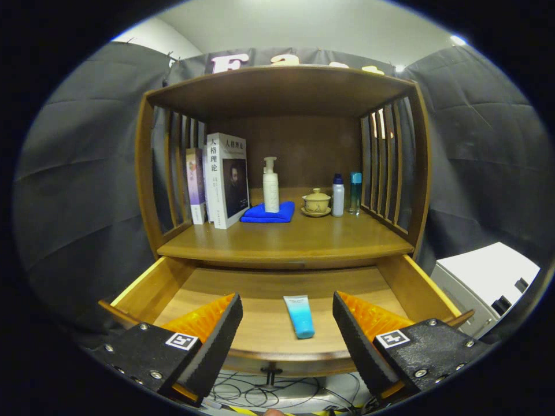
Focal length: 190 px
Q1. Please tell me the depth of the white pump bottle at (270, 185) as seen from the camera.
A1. Roughly 53.0 centimetres

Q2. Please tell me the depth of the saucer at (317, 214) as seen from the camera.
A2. Roughly 51.9 centimetres

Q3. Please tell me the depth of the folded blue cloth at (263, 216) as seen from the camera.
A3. Roughly 50.4 centimetres

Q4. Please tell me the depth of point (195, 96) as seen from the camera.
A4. Roughly 31.8 centimetres

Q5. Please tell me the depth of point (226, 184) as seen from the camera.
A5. Roughly 45.7 centimetres

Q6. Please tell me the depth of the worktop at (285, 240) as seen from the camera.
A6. Roughly 38.7 centimetres

